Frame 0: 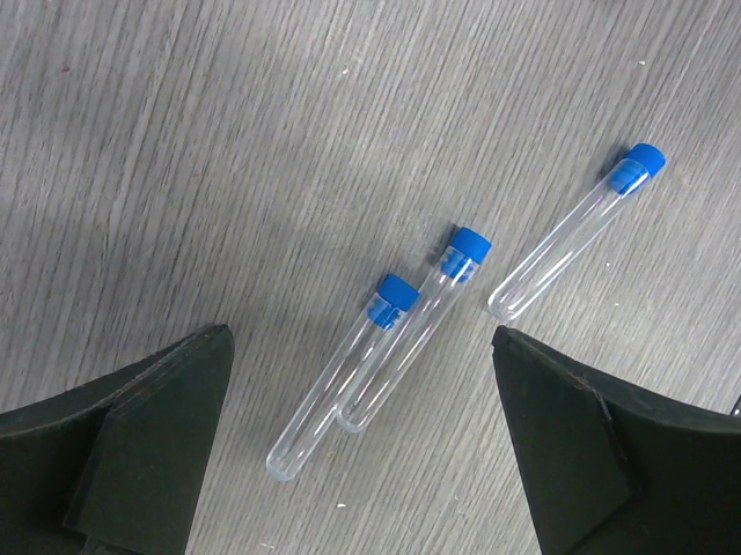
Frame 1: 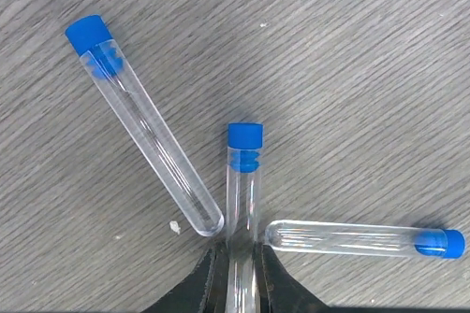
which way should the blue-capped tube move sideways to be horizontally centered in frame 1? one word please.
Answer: right
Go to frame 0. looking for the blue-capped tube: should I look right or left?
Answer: right
